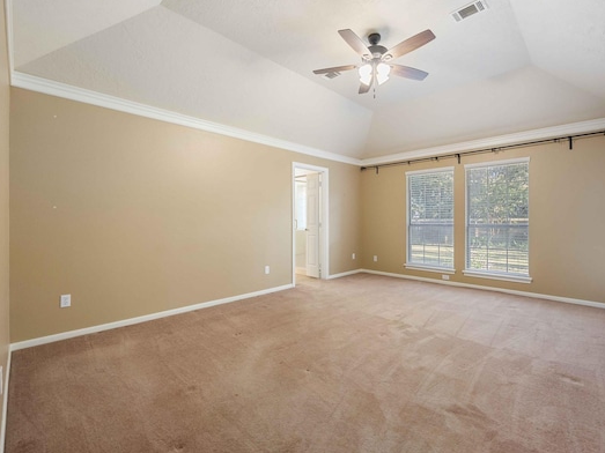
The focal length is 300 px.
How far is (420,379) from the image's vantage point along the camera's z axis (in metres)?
2.26

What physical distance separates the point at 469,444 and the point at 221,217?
3852 mm

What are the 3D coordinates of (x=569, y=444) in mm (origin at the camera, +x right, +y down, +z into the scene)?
(1495, 1216, 1551)

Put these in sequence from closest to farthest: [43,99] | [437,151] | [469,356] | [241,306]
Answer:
1. [469,356]
2. [43,99]
3. [241,306]
4. [437,151]

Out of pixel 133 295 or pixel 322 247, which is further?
pixel 322 247

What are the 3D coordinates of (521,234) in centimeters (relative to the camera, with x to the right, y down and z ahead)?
(355, 12, 453)

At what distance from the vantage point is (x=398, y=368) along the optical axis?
2.44 m

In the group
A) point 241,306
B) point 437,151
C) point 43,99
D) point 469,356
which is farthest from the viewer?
point 437,151

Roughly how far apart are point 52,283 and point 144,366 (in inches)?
56.9

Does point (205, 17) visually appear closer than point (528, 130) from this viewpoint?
Yes

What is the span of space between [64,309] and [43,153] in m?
1.60

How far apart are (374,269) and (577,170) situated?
3986mm

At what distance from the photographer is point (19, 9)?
249cm

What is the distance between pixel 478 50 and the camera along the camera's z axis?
3.22m

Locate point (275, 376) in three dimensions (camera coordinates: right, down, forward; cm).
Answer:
(-20, 120, 241)

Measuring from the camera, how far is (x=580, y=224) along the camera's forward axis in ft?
13.0

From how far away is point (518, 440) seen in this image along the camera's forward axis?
1.60 metres

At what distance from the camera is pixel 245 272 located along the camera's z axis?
4.80 meters

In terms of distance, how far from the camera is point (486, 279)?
492 cm

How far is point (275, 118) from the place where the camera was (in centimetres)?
468

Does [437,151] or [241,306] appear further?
[437,151]

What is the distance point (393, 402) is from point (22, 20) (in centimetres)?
414

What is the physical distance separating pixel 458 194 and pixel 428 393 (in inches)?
161
